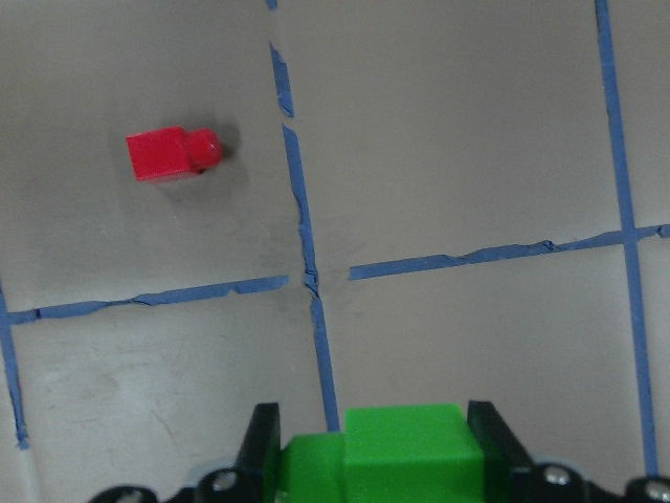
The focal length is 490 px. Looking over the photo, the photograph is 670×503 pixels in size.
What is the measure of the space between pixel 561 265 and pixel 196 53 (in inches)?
12.13

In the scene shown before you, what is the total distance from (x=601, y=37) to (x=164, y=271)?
36.0 cm

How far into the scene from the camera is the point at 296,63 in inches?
13.75

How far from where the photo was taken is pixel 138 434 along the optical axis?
37.3 centimetres

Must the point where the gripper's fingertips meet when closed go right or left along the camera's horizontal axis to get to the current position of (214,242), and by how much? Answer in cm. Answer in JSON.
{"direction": "left", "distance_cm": 10.3}

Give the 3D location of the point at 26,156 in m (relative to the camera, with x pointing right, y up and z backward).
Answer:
(-0.229, 0.071, -0.357)

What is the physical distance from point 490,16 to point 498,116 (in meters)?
0.071

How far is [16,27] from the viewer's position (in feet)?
1.146

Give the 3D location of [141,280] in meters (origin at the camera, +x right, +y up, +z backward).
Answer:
(-0.146, -0.020, -0.363)

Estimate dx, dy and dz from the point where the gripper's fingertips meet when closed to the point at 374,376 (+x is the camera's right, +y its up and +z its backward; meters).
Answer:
(0.016, -0.035, -0.206)

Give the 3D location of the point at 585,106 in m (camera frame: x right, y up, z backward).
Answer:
(0.180, 0.106, -0.350)

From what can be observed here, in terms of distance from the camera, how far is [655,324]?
36.3 centimetres

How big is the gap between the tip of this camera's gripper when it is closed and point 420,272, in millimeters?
211

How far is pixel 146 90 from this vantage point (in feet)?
1.155

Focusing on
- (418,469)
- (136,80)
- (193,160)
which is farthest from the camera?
(136,80)

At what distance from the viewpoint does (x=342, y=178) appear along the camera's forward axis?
0.356m

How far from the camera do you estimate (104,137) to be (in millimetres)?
355

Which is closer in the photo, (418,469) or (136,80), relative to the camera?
(418,469)

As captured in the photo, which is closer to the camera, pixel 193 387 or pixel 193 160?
pixel 193 160

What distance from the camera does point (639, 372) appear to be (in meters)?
0.364

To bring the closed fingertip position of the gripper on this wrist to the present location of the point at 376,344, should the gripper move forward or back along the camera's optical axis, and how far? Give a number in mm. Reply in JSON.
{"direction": "forward", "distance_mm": 204}

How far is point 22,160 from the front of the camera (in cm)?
35.7

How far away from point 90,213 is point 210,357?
0.140 m

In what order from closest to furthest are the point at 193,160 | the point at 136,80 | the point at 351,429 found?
the point at 351,429 < the point at 193,160 < the point at 136,80

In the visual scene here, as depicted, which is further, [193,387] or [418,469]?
[193,387]

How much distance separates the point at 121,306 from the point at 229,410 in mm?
113

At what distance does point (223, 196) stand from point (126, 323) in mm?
121
